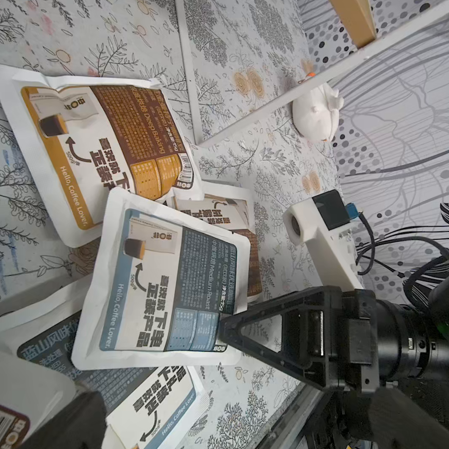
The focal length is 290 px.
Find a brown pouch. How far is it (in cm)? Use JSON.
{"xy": [104, 145], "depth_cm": 17.8}
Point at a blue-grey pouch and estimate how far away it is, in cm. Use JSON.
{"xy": [162, 287], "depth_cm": 18.7}
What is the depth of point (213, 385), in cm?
23.9
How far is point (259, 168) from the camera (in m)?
0.36
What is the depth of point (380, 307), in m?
0.23
